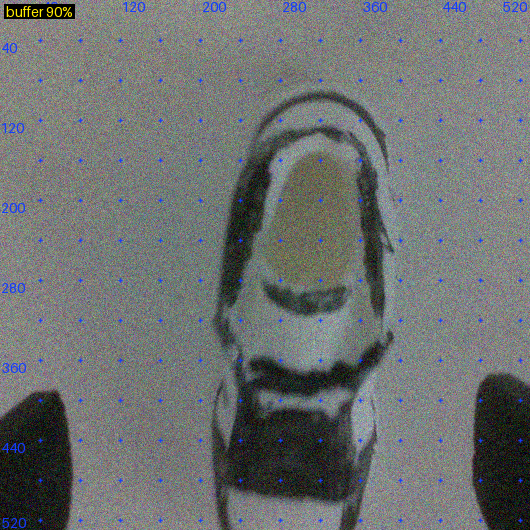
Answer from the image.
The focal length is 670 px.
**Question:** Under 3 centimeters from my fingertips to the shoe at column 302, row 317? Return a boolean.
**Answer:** False

